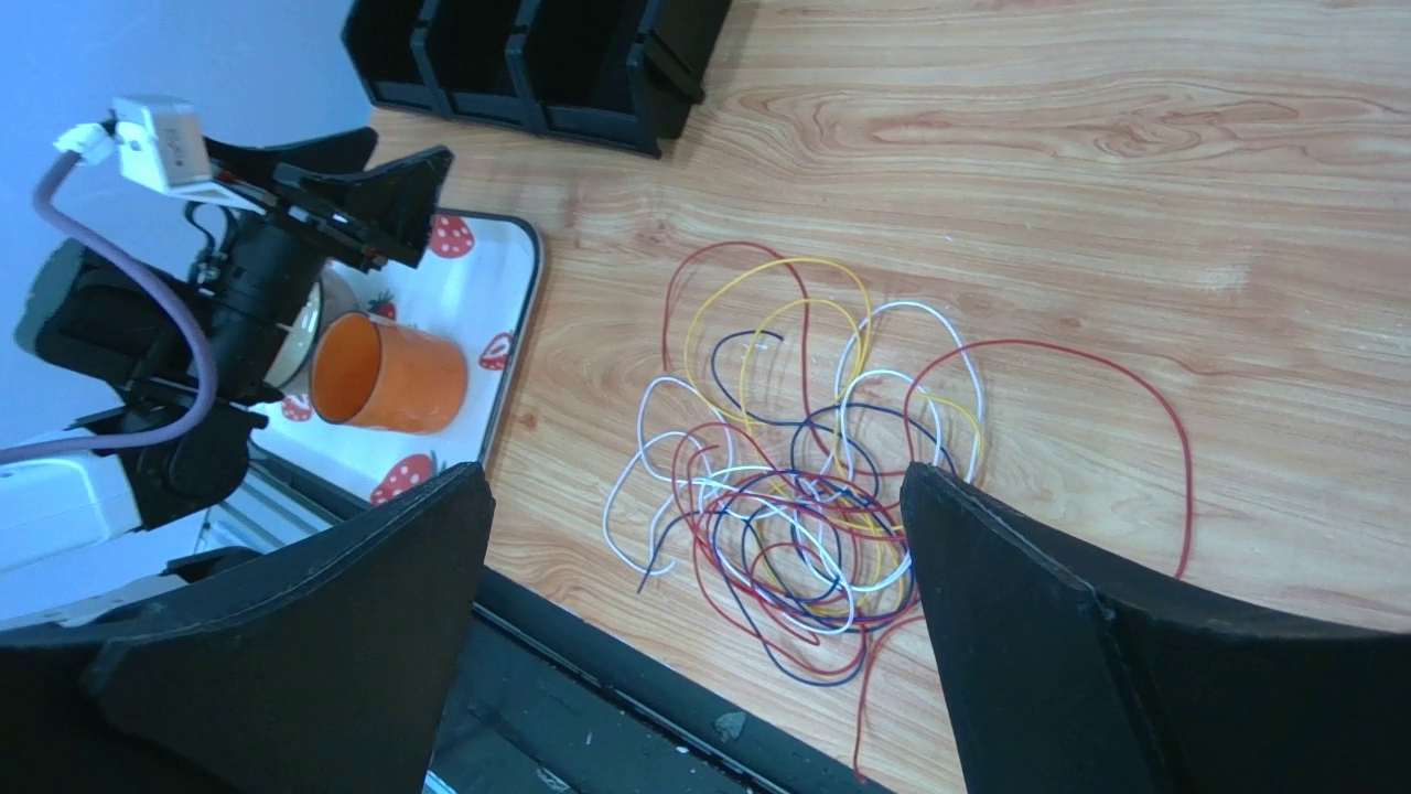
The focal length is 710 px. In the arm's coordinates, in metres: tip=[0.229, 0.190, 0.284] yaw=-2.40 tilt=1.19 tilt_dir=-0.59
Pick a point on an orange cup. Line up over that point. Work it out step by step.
Orange cup: at (388, 375)
Going straight down, the gripper lands at: (955, 531)
Offset right in the picture ≈ -0.368 m
Offset up in the picture ≈ 0.118 m
Picture right, in the arm's axes = (cos(yaw), sin(yaw)) = (cos(-2.40), sin(-2.40)) = (-0.737, -0.675)
Picture up, in the arm's axes = (-sin(yaw), cos(yaw)) = (0.675, -0.737)
Move = offset right * picture right + offset up * picture up = -0.368 * (-0.737, -0.675) + 0.118 * (0.675, -0.737) = (0.351, 0.161) m
Goal = tip + move = (0.229, 0.190) + (0.351, 0.161) = (0.580, 0.351) m
Length of the move = sqrt(0.351^2 + 0.161^2) = 0.386 m
Lined up to begin with (within 0.02 m)? 0.386 >= 0.02, so no
